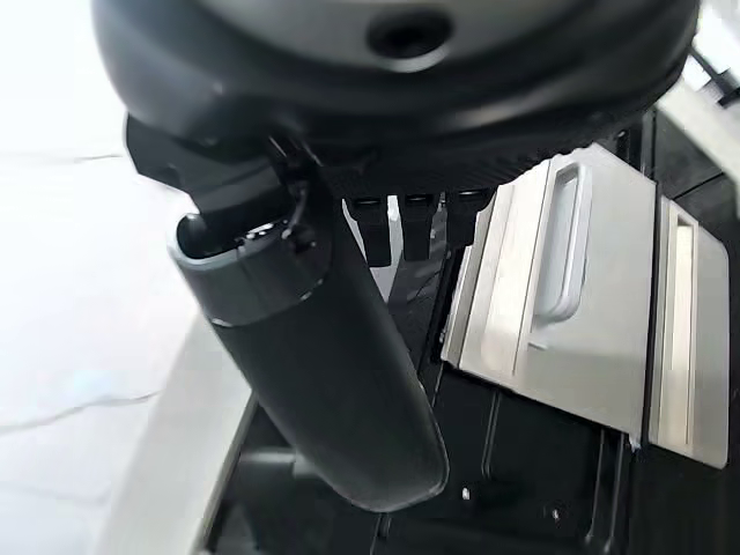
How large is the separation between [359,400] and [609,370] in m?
0.354

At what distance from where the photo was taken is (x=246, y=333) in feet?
0.219

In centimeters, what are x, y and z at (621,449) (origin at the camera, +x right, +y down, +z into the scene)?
(23.4, 15.1, 32.6)

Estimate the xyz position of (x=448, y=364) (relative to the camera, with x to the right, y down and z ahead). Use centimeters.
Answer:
(6.0, 6.0, 27.1)

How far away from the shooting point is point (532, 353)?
0.988 ft

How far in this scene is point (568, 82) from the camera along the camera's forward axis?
4.7cm

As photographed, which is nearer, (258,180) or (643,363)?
(258,180)

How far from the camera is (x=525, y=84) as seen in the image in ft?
0.152

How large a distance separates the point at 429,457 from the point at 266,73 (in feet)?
0.341

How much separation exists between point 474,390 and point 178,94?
27.7cm

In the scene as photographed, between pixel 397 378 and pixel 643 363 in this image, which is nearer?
pixel 397 378

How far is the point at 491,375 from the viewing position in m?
0.281

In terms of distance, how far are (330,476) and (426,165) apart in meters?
0.083

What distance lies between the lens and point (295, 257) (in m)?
0.062

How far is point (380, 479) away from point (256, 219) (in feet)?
0.260

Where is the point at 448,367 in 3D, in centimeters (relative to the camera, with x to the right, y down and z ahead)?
(6.0, 6.1, 27.1)

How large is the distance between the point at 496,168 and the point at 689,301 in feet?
1.654

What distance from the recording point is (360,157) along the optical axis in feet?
0.198

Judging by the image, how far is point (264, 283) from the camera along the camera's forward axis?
61 millimetres

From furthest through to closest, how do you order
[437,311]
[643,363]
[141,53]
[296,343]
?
[643,363]
[437,311]
[296,343]
[141,53]

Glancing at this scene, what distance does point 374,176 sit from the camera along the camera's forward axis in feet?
0.223

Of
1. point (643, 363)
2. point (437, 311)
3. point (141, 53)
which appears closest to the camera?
point (141, 53)

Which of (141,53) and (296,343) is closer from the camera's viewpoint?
(141,53)
